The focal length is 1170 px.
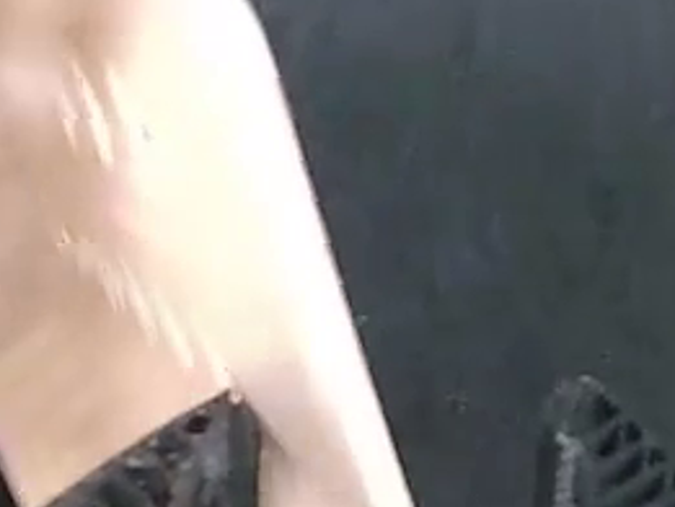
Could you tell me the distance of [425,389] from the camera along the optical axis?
24.5cm

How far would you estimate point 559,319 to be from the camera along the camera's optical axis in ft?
0.82

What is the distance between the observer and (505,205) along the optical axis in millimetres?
248

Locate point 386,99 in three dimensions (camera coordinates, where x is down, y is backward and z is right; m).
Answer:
(-0.032, -0.246, 0.010)

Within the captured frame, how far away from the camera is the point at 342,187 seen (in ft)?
0.80

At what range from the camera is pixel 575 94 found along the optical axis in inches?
9.87

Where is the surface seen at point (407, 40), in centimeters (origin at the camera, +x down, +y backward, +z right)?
(-4.5, -24.7, 1.5)

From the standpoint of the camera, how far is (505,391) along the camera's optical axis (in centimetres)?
24.7

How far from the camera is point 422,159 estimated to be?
24.6 cm

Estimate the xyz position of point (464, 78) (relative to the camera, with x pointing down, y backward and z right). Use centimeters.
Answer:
(-3.7, -24.8, 2.7)

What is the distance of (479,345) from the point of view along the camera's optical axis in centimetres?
24.6

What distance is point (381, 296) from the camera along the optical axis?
244 mm

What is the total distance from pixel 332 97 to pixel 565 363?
7.5cm

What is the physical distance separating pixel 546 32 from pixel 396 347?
7.4cm
